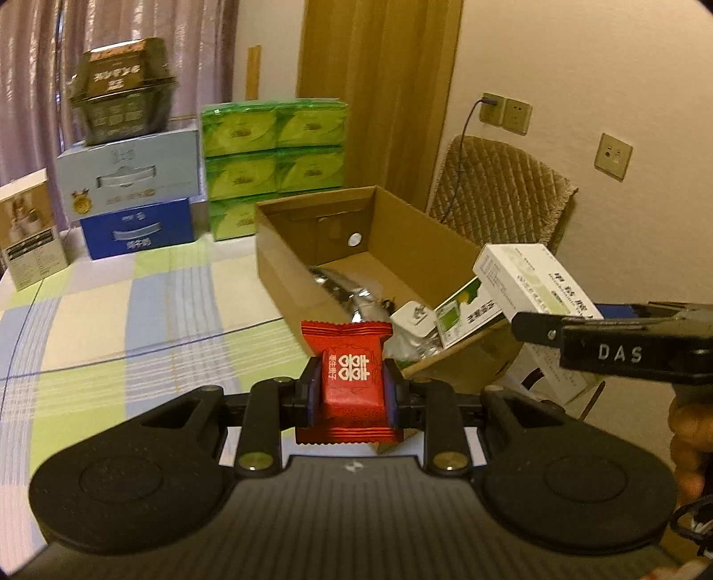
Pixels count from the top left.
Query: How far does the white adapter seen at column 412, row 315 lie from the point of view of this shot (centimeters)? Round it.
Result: 43
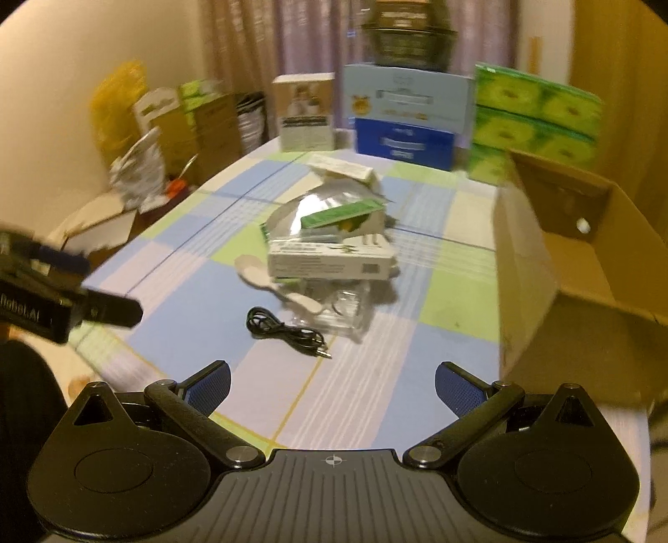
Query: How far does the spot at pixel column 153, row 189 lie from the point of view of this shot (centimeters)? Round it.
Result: 108
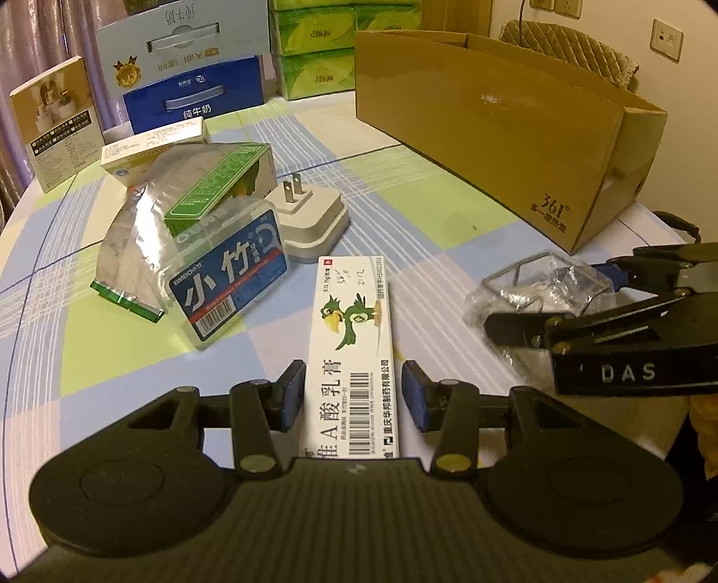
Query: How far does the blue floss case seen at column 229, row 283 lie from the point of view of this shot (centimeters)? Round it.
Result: 18
